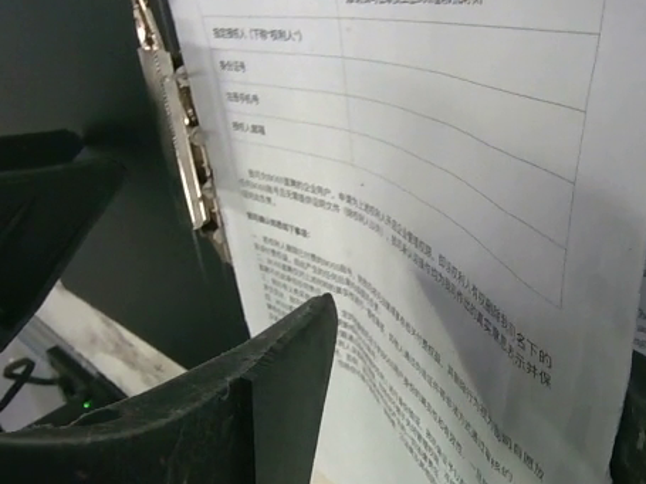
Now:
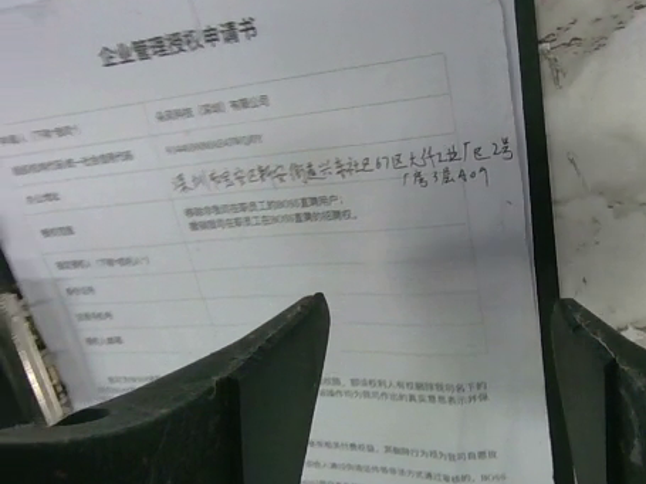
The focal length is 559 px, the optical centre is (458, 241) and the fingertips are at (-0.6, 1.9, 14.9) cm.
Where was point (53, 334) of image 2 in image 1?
[205, 112]
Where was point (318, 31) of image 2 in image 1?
out of view
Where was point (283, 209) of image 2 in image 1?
out of view
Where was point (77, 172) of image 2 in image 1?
out of view
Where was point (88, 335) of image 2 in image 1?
[235, 119]
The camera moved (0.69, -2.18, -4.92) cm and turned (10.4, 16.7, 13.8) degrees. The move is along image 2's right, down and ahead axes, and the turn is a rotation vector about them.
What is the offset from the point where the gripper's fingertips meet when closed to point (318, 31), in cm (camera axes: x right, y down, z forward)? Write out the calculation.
Same point in image 1: out of view, so can't triangulate
Depth ~ 16.4 cm
Right of the camera = (x - centre x) * depth / focal length = (318 - 458) * 16.4 / 559 = -4.1 cm
Down from the camera = (y - centre y) * depth / focal length = (31 - 241) * 16.4 / 559 = -6.2 cm
Offset = (right, down, depth) - fingertips = (-4.1, -6.2, 16.4) - (-0.6, 1.9, 14.9) = (-3.5, -8.1, 1.5) cm
Between the fingers? no
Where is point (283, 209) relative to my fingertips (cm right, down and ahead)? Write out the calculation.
Same point in image 1: out of view, so can't triangulate
Depth ~ 18.8 cm
Right of the camera = (x - centre x) * depth / focal length = (283 - 458) * 18.8 / 559 = -5.9 cm
Down from the camera = (y - centre y) * depth / focal length = (209 - 241) * 18.8 / 559 = -1.1 cm
Offset = (right, down, depth) - fingertips = (-5.9, -1.1, 18.8) - (-0.6, 1.9, 14.9) = (-5.3, -3.0, 3.9) cm
Between the fingers? no
